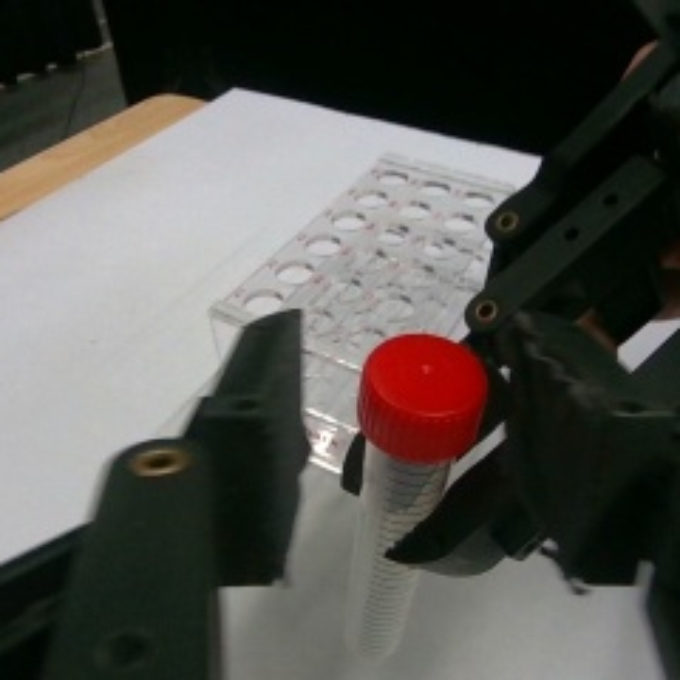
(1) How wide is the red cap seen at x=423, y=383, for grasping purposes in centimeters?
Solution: 2.0 cm
